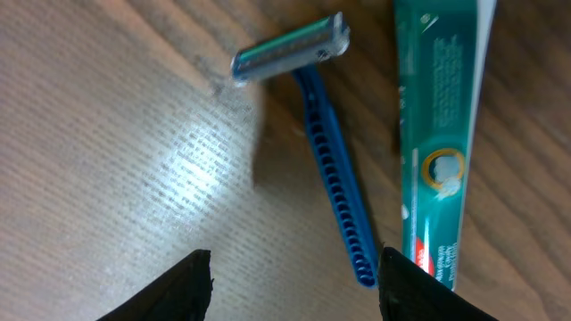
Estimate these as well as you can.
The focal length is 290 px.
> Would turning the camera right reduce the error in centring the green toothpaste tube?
yes
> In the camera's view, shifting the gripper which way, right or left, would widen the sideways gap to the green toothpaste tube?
left
